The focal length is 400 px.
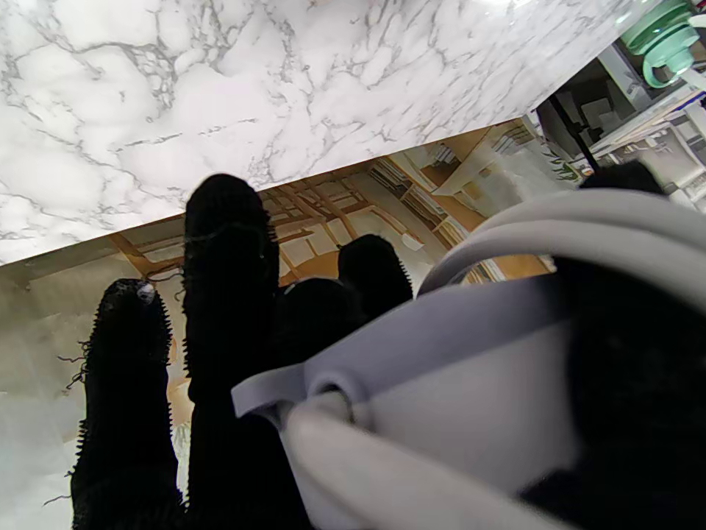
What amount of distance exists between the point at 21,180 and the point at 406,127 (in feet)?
1.444

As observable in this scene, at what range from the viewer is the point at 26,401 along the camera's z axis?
0.500 m

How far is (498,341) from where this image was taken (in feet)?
0.221

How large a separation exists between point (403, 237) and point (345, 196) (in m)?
0.165

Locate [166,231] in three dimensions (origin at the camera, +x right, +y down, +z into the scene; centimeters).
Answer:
(-33.4, -6.0, 70.6)

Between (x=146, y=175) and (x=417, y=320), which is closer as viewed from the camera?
(x=417, y=320)

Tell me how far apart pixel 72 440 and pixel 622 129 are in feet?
8.559

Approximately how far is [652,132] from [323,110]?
3106 mm

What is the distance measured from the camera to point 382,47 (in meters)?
0.362

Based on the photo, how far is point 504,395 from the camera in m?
0.064

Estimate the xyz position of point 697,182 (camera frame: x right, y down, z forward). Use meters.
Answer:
(2.274, -0.547, 2.729)

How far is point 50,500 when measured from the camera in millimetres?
459

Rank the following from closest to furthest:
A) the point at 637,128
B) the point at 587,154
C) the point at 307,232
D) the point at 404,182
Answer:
the point at 307,232, the point at 404,182, the point at 587,154, the point at 637,128

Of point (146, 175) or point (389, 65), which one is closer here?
point (146, 175)

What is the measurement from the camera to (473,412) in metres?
0.065

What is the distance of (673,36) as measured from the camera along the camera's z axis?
0.636 meters

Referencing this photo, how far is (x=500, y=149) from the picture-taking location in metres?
1.260

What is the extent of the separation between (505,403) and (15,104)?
0.965 feet

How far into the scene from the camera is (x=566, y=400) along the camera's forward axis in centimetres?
6.1

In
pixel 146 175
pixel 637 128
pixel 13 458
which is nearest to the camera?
pixel 146 175

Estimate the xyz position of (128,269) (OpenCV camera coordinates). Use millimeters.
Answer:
(-368, 7, 642)

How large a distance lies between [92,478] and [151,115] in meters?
0.268

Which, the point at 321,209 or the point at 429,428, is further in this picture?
the point at 321,209
